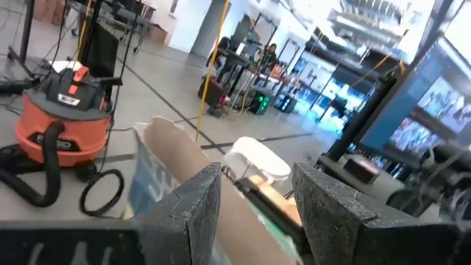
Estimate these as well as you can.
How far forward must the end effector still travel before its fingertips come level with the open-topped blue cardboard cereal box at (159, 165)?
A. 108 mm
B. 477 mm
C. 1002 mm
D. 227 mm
A
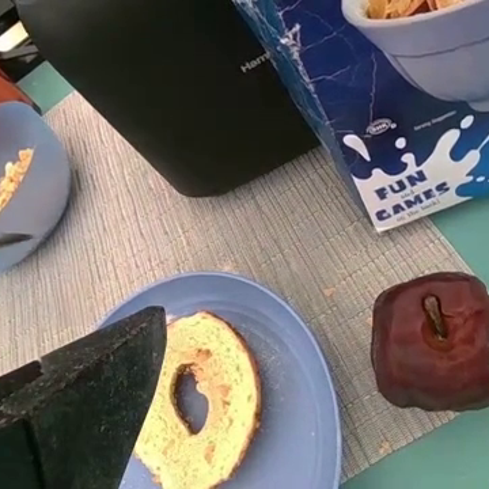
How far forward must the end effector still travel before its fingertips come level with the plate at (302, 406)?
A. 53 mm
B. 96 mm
B
